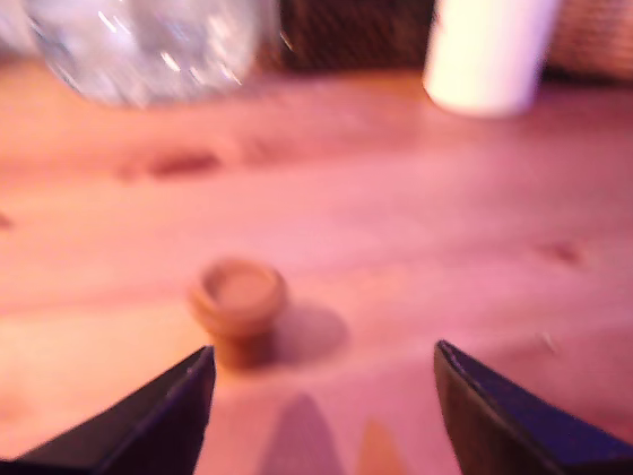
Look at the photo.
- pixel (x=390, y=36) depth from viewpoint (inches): 15
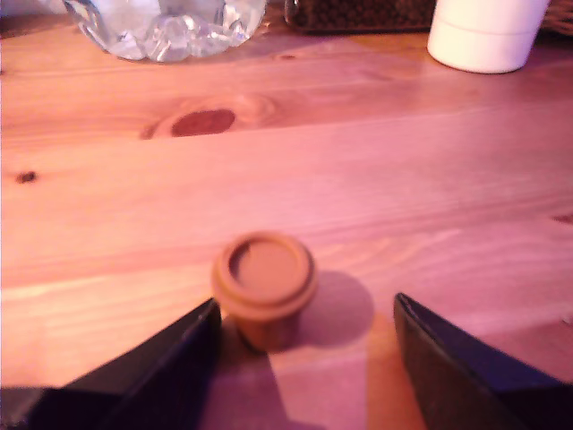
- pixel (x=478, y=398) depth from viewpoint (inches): 3
